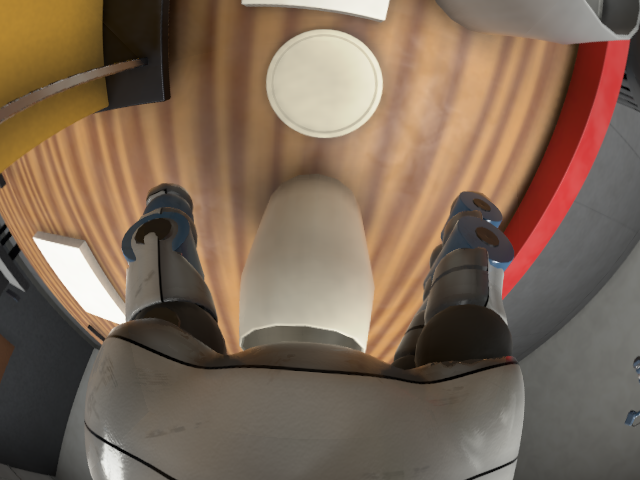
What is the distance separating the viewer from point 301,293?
153 mm

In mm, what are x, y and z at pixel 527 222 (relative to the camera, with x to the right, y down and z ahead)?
(266, -22, 248)

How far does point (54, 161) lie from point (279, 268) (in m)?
0.43

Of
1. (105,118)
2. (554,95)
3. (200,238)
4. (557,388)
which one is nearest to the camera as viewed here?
(554,95)

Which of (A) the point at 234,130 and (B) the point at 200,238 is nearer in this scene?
(A) the point at 234,130

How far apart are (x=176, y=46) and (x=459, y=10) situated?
0.834 ft

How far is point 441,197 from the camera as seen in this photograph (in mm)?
275

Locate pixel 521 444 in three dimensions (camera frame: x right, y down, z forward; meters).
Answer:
(3.322, 3.371, 2.222)

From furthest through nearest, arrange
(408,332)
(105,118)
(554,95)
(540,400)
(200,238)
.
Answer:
(540,400), (200,238), (105,118), (554,95), (408,332)

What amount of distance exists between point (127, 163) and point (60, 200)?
0.23m

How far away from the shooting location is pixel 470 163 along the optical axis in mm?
242

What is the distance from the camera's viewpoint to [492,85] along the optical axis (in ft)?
0.59

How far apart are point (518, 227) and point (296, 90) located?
1.035 feet

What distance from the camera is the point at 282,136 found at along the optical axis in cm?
23.6

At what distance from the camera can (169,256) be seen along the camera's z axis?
66 millimetres

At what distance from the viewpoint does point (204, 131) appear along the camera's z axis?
0.23m

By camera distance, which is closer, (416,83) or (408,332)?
(408,332)

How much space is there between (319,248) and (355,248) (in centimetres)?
3.5

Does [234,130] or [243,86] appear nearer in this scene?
[243,86]

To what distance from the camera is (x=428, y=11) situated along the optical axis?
0.14m

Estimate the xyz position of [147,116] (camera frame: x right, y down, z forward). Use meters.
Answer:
(-0.191, -0.137, 0.213)

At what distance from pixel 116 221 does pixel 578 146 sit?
628 millimetres

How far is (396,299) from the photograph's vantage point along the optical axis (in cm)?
40.8
